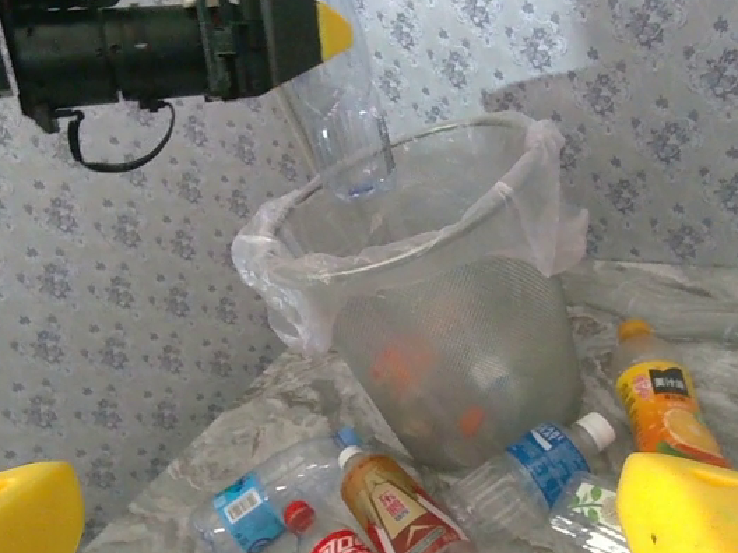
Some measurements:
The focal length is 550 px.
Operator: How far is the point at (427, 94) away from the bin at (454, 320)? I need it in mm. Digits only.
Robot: 437
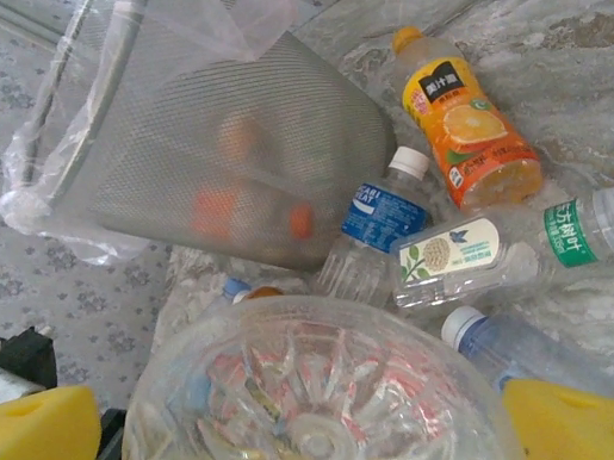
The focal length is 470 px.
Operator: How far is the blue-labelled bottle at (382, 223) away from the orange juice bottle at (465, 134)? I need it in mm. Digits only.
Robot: 93
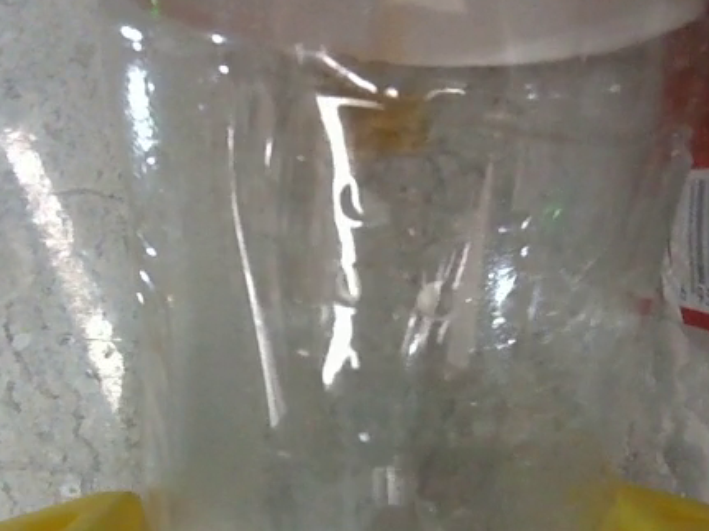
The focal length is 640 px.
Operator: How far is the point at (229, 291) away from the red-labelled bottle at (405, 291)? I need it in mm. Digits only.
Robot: 28
